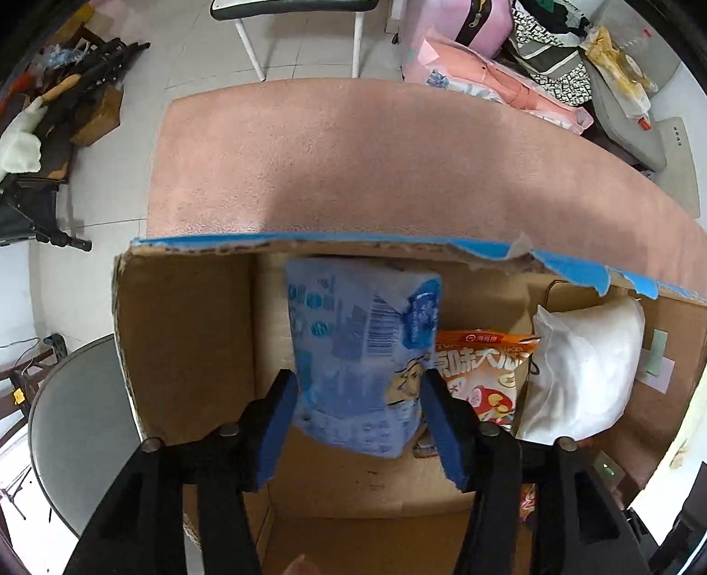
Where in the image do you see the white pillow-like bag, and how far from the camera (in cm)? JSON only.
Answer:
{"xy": [583, 370], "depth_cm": 11.7}

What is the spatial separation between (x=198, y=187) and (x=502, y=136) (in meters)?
0.209

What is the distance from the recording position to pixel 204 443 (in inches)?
2.73

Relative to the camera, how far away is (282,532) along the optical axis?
6.69 inches

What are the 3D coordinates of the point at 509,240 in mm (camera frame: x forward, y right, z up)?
(162, 101, 31)

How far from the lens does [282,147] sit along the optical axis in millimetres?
156

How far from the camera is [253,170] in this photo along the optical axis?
15.7 centimetres

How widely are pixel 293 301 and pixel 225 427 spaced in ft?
0.218

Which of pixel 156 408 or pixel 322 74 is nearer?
pixel 156 408

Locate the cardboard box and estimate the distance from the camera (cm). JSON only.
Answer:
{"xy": [186, 329], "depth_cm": 9.5}

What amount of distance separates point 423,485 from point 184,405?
200 millimetres

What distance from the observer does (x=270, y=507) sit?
18.1 cm

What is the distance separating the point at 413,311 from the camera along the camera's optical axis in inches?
4.58

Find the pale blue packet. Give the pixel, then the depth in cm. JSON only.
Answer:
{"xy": [362, 351], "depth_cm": 12.0}

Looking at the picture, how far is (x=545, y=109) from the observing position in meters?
0.490

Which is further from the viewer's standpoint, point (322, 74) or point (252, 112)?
point (322, 74)

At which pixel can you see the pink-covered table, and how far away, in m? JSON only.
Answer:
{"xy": [378, 159], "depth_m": 0.157}

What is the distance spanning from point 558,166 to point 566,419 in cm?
17.9

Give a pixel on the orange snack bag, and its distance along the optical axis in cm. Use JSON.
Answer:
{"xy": [485, 374], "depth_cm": 13.2}

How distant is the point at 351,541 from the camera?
0.543 feet

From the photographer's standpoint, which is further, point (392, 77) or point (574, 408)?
point (392, 77)

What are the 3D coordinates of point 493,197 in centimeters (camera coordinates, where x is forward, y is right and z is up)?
(15.8, 9.0, 5.9)
